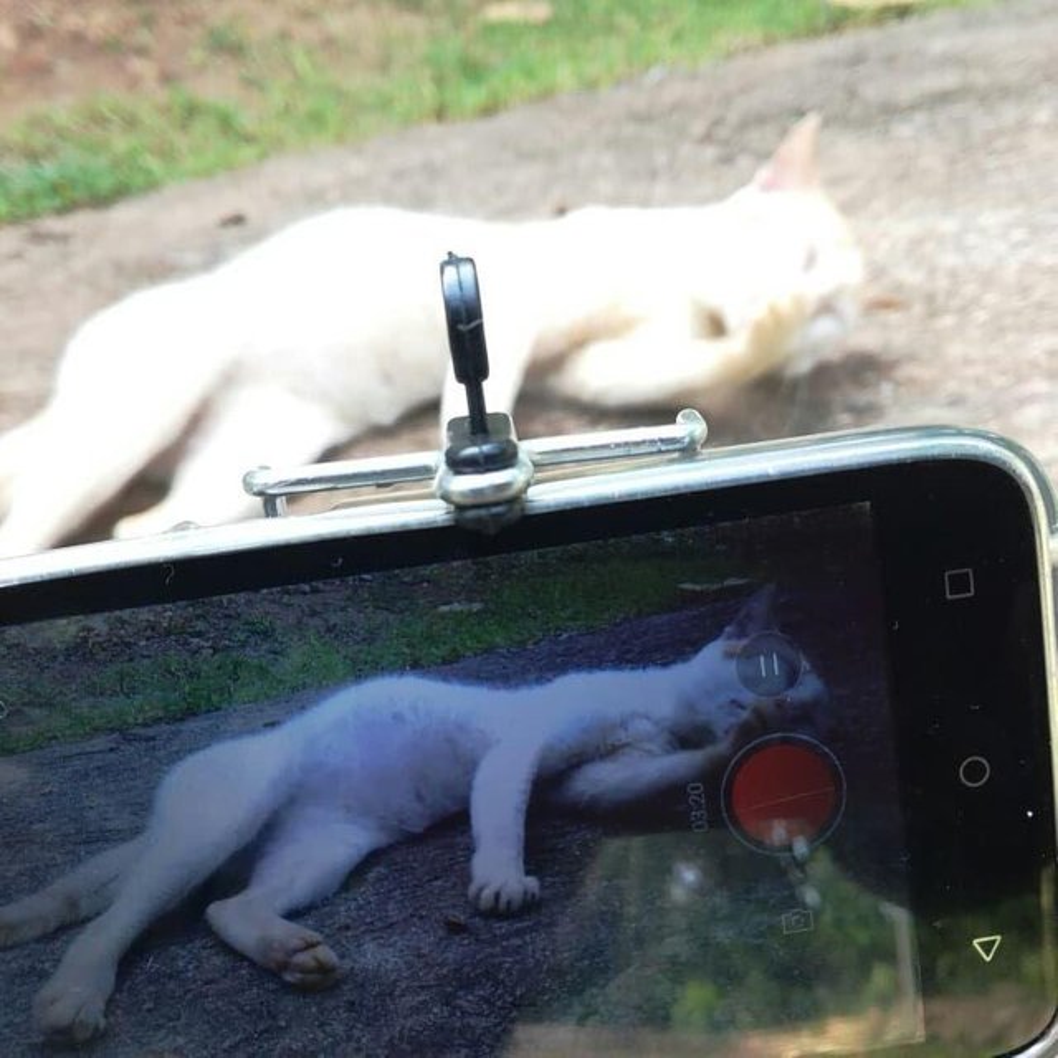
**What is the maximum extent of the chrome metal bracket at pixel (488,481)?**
about 5.6 cm

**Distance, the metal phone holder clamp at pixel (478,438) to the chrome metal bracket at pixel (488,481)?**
about 0.6 cm

